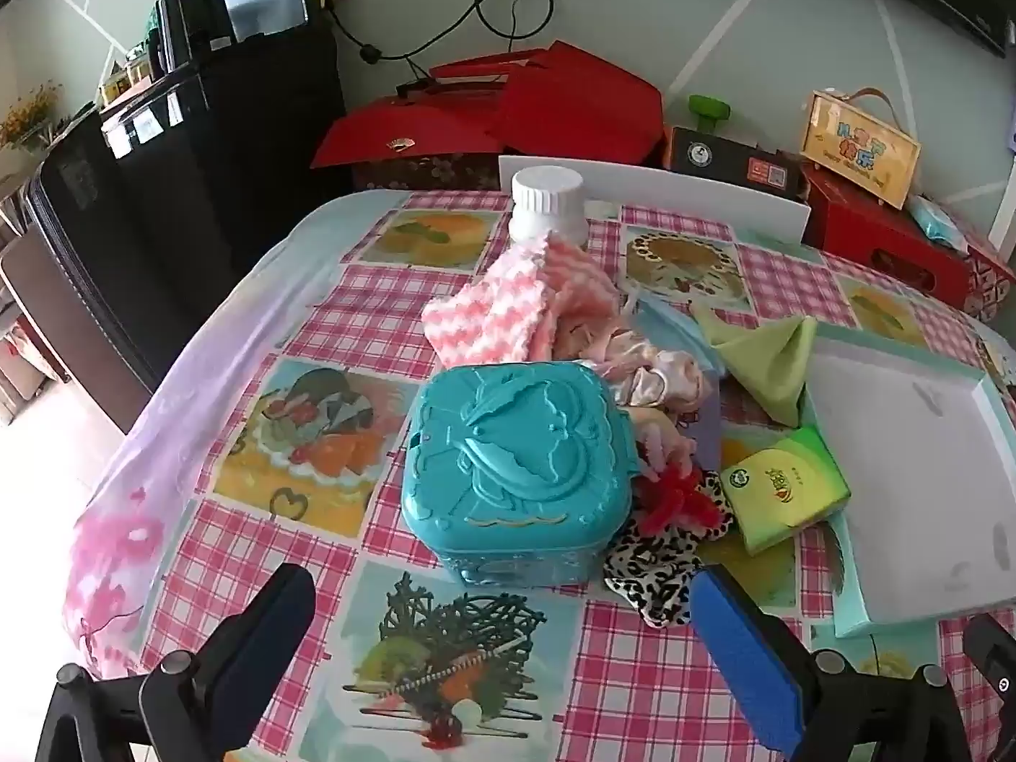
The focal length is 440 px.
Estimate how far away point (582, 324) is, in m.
0.244
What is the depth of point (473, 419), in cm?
16.0
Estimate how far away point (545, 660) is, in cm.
18.6
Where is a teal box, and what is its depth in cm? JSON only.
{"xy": [519, 457], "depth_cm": 15.1}
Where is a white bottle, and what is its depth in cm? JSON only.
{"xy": [547, 194], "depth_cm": 25.2}
